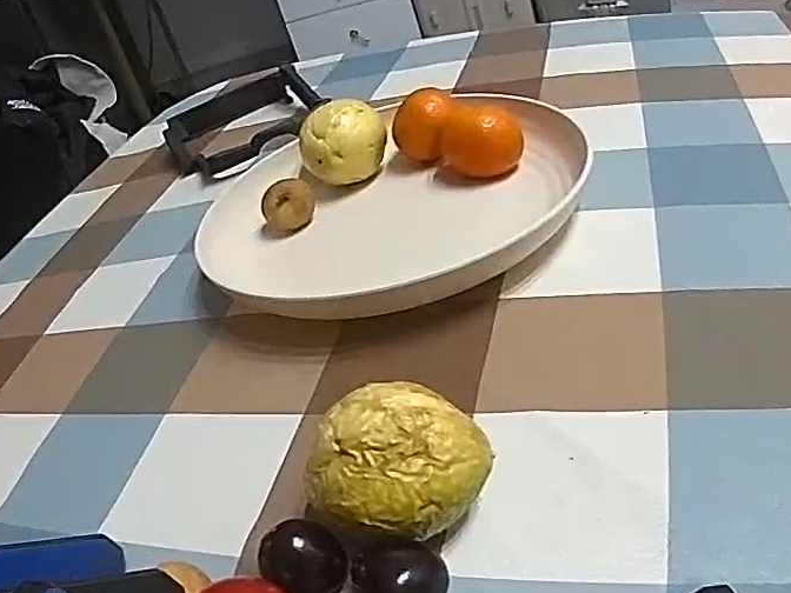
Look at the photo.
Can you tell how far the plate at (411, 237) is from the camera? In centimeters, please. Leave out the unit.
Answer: 36.9
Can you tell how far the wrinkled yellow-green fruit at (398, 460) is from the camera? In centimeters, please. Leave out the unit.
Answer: 20.5
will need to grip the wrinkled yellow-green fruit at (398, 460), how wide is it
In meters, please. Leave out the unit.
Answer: 0.051
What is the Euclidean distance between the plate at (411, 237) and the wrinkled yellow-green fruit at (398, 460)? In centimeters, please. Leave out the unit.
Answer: 19.2
